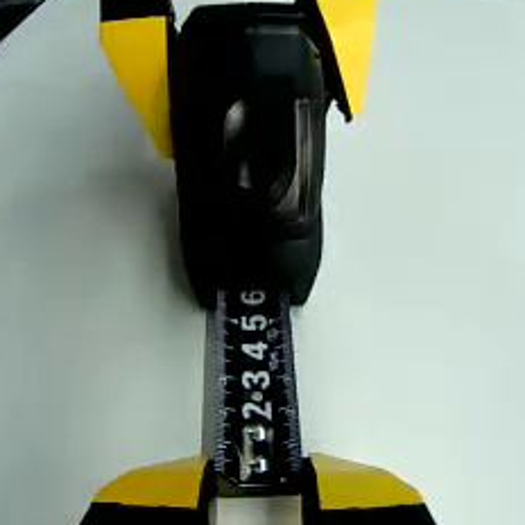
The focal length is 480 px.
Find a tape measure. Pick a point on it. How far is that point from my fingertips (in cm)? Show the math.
Where the fingertips would meet: pixel (258, 453), depth ≈ 12.5 cm
Tape measure: pixel (254, 367), depth ≈ 13.1 cm
Ahead = object depth - fingertip depth = 13.1 - 12.5 = 0.6 cm
Right of the fingertips ≈ -0.1 cm
Down from the fingertips ≈ -2.4 cm
Straight-line distance = sqrt(ahead^2 + right^2 + down^2) = sqrt(0.6^2 + (-0.1)^2 + (-2.4)^2) = 2.5 cm
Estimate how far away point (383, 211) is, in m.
0.197
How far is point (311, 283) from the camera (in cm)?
15.6
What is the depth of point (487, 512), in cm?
11.0
